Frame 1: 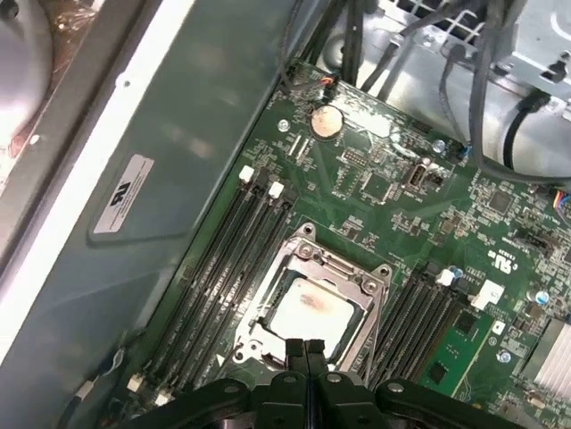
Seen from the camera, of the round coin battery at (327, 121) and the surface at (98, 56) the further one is the round coin battery at (327, 121).
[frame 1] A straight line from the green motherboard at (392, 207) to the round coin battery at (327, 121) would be 2.7 inches long.
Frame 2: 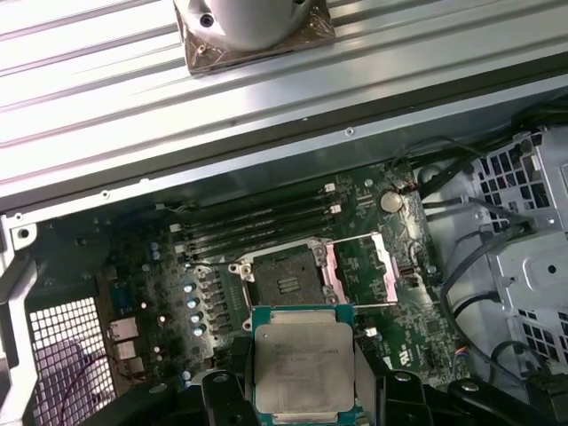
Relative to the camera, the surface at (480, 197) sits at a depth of 13.6 inches.
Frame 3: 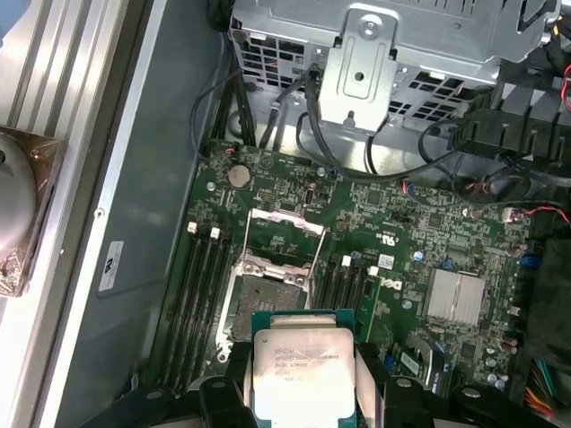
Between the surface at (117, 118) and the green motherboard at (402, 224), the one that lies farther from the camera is the green motherboard at (402, 224).
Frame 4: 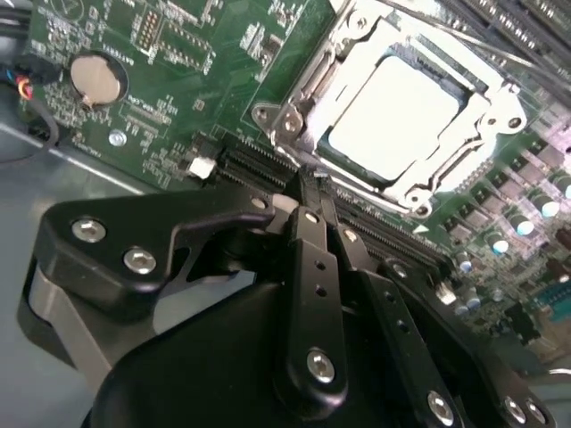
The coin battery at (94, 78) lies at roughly 5.7 inches from the camera.
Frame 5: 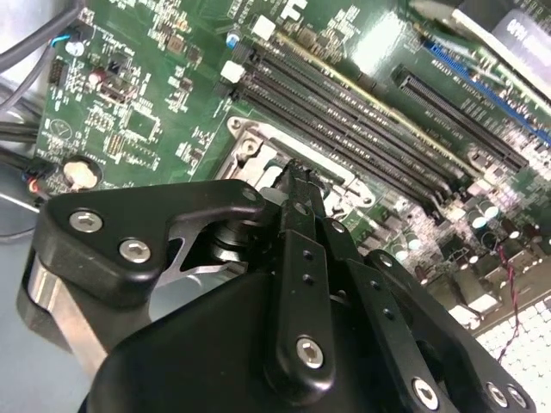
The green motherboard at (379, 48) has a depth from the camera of 6.4 inches.
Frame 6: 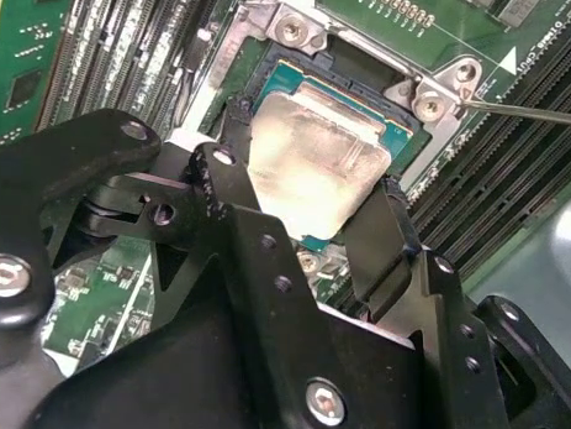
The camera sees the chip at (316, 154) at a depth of 5.6 inches.
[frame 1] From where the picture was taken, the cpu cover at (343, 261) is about 8.8 inches away.
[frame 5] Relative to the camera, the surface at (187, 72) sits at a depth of 6.9 inches.
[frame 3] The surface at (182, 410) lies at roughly 4.0 inches from the camera.
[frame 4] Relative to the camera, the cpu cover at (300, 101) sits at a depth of 5.7 inches.
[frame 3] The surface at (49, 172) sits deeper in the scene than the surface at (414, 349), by 2.6 inches.
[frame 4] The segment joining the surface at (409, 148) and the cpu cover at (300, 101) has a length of 2.0 inches.
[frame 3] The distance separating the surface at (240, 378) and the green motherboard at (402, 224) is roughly 9.4 inches.
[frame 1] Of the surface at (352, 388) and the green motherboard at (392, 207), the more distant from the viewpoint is the green motherboard at (392, 207).
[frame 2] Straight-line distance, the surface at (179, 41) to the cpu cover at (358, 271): 12.1 inches.
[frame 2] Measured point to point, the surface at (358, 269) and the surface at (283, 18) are 9.9 inches apart.
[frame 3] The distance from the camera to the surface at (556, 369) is 10.8 inches.
